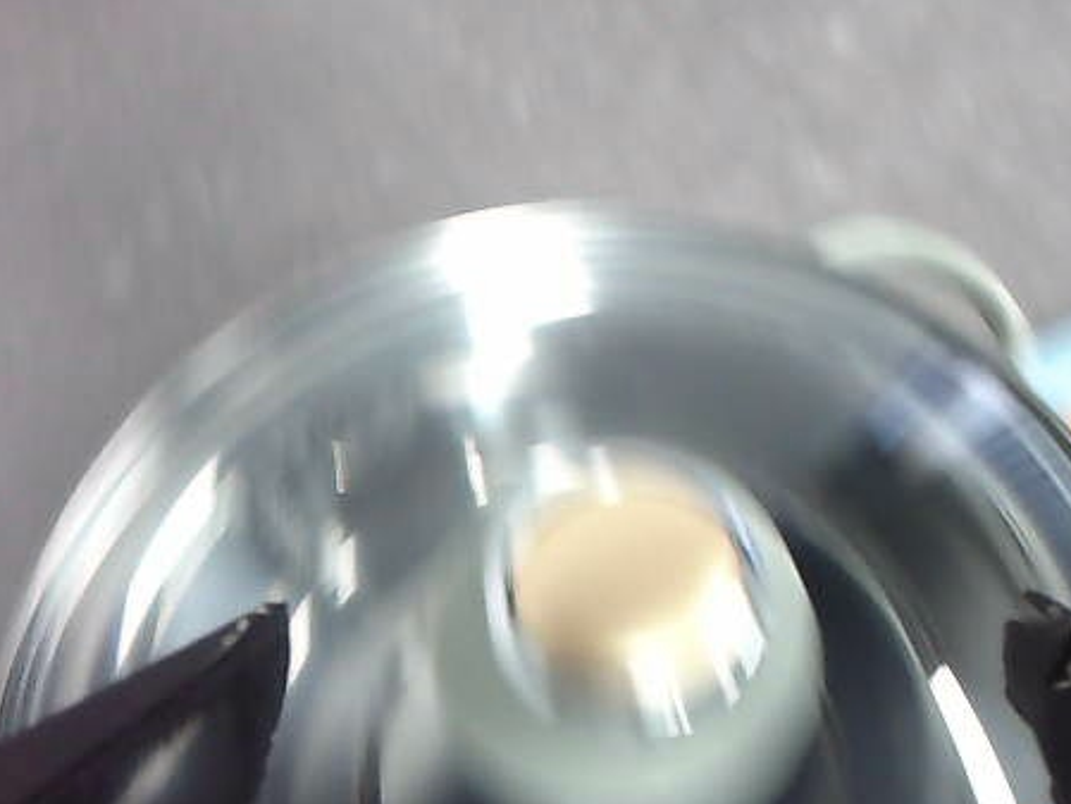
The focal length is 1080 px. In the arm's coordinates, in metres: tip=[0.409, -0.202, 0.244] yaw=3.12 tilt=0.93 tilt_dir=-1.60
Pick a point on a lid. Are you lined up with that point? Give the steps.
Lid: at (649, 533)
Spot straight below the gripper: (649, 766)
Error right in the image ~ -0.001 m
Error up in the image ~ 0.031 m
Image right, in the arm's axes = (cos(yaw), sin(yaw)) = (cos(3.12), sin(3.12)) = (-1.000, 0.022)
Image up, in the arm's axes = (-sin(yaw), cos(yaw)) = (-0.022, -1.000)
Move = error right * image right + error up * image up = -0.001 * (-1.000, 0.022) + 0.031 * (-0.022, -1.000) = (0.000, -0.031) m
Target = tip + move = (0.409, -0.202) + (0.000, -0.031) = (0.409, -0.233) m
Length of the move = sqrt(0.000**2 + (-0.031)**2) = 0.031 m
Lined up (within 0.02 m)? 0.031 >= 0.02, so no
